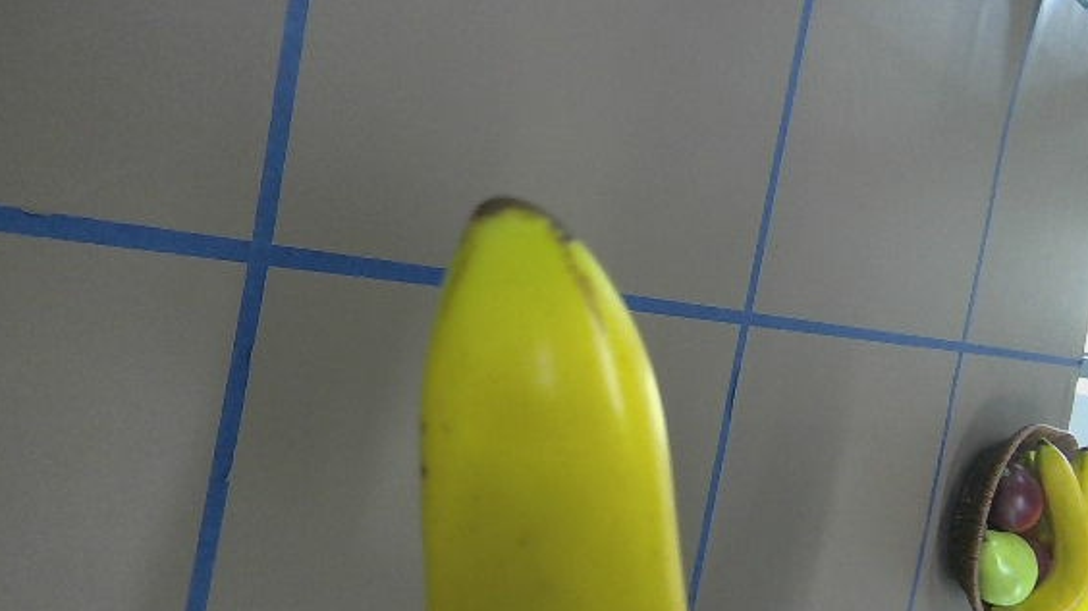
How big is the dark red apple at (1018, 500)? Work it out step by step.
Real span ≈ 6.7 cm
Edges: (1009, 530), (1029, 469)
Span in pixels = sqrt((1029 - 1009)^2 + (530 - 469)^2) = 64 px
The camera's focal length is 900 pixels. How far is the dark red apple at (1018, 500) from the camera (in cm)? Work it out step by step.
Depth = focal length * real span / span in pixels = 900 * 6.7 / 64 = 94.2 cm
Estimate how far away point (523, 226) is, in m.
0.14
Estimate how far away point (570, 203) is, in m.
0.53
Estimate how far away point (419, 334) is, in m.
0.47
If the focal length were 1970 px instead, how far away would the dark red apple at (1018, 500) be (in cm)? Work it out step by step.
Depth = focal length * real span / span in pixels = 1970 * 6.7 / 64 = 206.2 cm
